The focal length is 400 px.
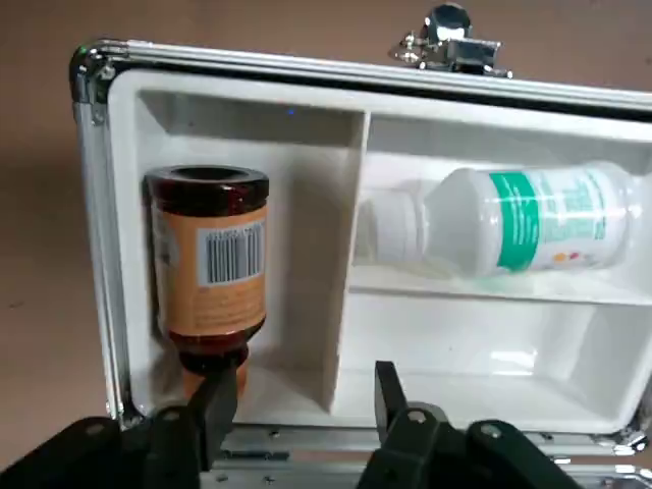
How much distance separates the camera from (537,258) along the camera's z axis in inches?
5.87

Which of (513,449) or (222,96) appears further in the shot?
(222,96)

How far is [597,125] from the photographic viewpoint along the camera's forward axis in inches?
5.47

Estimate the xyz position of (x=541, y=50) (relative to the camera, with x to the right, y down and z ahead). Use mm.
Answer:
(129, -121, 237)

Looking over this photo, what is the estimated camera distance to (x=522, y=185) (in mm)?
146

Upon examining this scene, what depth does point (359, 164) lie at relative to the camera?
0.144 m

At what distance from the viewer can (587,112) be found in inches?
5.50

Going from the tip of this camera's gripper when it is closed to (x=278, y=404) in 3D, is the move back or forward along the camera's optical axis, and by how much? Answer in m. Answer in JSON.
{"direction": "forward", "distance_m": 0.024}

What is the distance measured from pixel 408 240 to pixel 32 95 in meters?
0.234

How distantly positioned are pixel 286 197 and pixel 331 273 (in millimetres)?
43

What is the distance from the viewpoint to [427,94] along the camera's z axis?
0.441ft

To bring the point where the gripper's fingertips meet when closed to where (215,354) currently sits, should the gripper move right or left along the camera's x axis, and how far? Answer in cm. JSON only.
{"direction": "left", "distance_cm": 3.5}

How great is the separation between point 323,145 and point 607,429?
0.192 metres

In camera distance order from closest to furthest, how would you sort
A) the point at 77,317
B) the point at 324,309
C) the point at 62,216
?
the point at 324,309 → the point at 62,216 → the point at 77,317

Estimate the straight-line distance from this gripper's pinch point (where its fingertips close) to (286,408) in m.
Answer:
0.032

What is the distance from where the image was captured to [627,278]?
0.578 ft

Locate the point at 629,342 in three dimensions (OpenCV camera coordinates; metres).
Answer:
(0.143, 0.044, 0.186)

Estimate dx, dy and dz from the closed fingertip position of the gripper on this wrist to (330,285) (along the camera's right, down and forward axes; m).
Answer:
(0.010, -0.033, 0.037)

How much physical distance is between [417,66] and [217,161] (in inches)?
3.49

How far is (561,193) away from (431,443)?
4.13 inches

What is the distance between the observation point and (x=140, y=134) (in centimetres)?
13.4

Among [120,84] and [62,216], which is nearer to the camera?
[120,84]

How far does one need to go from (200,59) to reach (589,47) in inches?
9.37

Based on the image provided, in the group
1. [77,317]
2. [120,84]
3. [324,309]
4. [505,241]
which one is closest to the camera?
[120,84]

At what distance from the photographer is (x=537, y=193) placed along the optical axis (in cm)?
14.5

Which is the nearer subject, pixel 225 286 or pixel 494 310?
pixel 225 286

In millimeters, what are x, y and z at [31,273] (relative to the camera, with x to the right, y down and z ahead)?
(-200, 16, 264)
